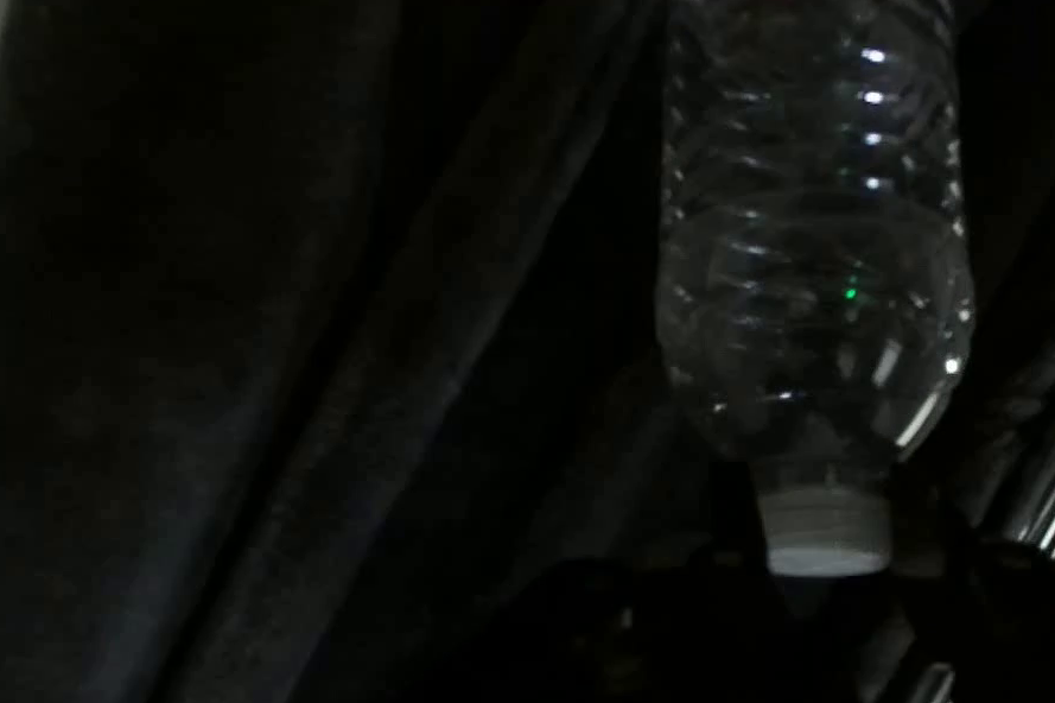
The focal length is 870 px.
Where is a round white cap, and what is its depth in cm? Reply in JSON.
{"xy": [828, 534], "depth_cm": 15.0}
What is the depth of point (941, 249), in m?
0.154
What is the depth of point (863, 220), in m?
0.150
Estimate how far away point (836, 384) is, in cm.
15.1
